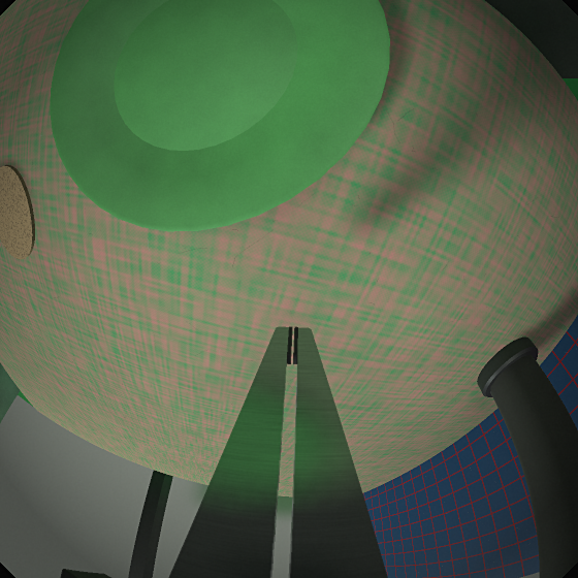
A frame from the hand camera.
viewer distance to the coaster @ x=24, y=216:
12.2 cm.
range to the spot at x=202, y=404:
24.6 cm.
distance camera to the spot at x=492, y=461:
24.0 cm.
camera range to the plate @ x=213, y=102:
9.8 cm.
